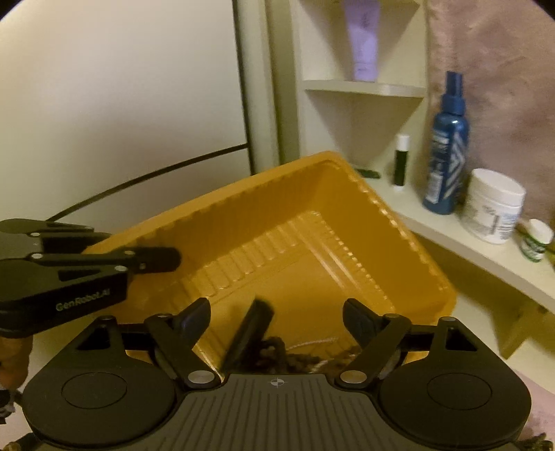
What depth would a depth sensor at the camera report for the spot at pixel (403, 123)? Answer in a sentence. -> The spot at pixel (403, 123) is at a depth of 26.7 centimetres.
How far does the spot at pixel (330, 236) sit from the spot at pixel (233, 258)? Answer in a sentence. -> From the spot at pixel (233, 258) to the spot at pixel (330, 236) it is 11.1 centimetres.
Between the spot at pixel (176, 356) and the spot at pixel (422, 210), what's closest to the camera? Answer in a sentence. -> Between the spot at pixel (176, 356) and the spot at pixel (422, 210), the lens is nearest to the spot at pixel (176, 356).
